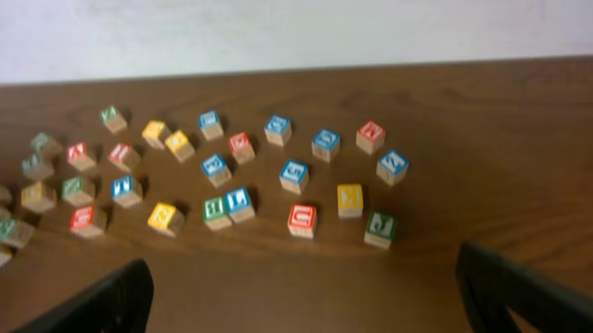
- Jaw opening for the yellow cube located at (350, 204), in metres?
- 0.031 metres
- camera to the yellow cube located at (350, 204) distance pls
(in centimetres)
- 37.0 centimetres
